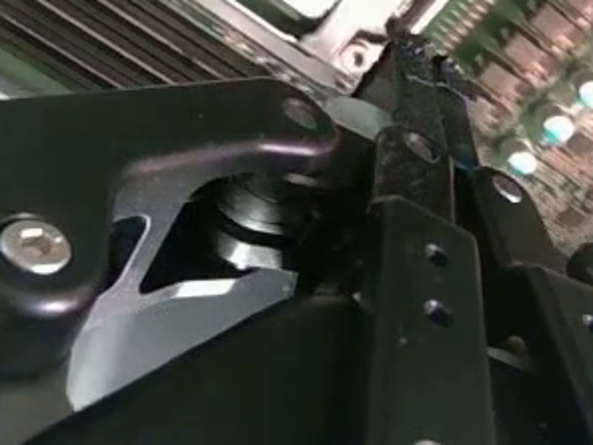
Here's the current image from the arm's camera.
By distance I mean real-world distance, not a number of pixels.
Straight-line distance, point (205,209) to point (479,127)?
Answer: approx. 13.6 cm
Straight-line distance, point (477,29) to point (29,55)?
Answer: approx. 12.4 cm
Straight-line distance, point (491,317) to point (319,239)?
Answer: approx. 2.6 cm
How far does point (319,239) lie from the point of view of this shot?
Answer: approx. 11.3 cm
